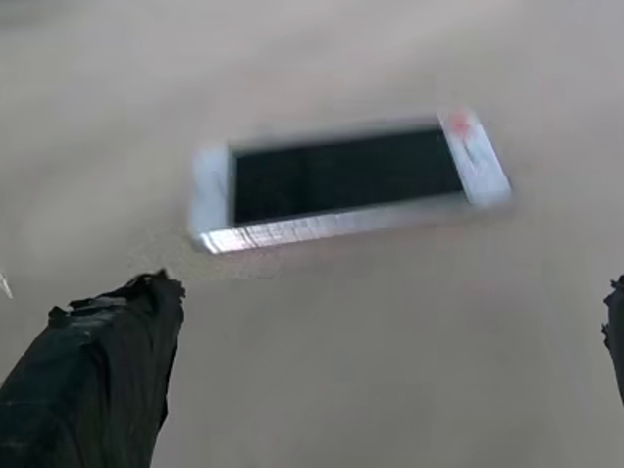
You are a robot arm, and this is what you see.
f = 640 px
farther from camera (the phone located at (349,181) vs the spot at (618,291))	the phone located at (349,181)
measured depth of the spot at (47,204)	0.27 m
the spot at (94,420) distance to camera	0.07 m
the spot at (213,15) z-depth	0.37 m
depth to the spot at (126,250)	0.24 m
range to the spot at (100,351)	0.07 m
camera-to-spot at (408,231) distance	0.23 m
